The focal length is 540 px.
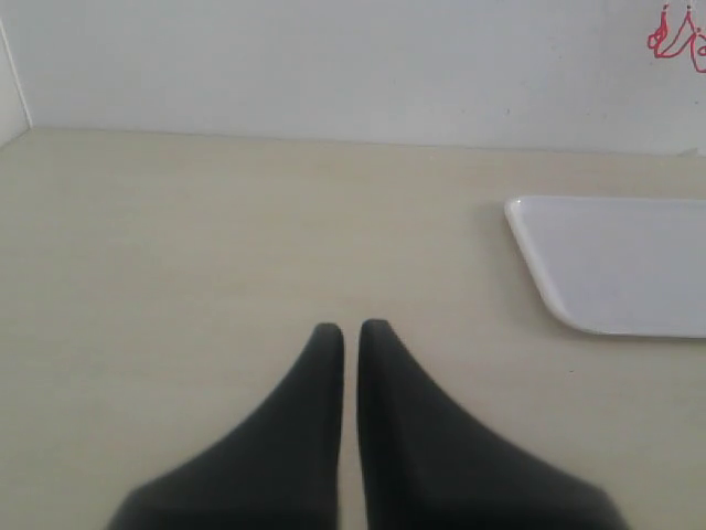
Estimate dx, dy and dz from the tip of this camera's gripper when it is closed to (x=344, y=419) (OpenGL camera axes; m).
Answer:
(-0.005, -0.076, -0.211)

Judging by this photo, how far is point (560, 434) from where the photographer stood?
0.32 metres

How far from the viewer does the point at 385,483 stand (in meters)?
0.07

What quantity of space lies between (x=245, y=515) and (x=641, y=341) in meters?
0.40

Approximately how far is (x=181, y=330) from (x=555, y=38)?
48.9cm

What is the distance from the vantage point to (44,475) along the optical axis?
0.29 metres

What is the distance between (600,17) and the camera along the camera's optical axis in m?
0.58

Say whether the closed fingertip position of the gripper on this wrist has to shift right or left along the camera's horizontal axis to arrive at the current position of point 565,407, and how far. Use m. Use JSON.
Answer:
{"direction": "right", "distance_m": 0.129}

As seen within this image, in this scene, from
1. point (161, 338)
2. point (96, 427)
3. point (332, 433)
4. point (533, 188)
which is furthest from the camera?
point (533, 188)

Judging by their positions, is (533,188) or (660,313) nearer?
(660,313)

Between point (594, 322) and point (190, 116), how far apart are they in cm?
50.5

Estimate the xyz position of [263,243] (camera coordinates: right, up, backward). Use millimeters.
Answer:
(-78, -3, -479)

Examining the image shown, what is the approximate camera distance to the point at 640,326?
1.304ft

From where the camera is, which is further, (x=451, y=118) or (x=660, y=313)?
(x=451, y=118)

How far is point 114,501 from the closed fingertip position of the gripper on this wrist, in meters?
0.22

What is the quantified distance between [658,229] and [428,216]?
0.21 metres

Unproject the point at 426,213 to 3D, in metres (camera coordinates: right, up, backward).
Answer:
(0.074, 0.026, -0.530)

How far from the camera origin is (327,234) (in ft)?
1.62

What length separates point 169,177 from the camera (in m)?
0.58

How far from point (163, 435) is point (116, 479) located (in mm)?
32

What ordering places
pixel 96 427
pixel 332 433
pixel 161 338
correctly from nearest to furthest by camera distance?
pixel 332 433, pixel 96 427, pixel 161 338

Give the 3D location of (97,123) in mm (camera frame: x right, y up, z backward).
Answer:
(-315, 146, -680)

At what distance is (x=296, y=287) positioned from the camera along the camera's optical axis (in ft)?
1.40

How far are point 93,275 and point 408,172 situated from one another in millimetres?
336

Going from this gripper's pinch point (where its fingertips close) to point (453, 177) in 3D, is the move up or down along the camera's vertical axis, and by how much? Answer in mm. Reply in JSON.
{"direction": "up", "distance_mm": 102}

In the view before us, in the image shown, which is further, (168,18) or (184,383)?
(168,18)

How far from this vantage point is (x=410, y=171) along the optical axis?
0.61m
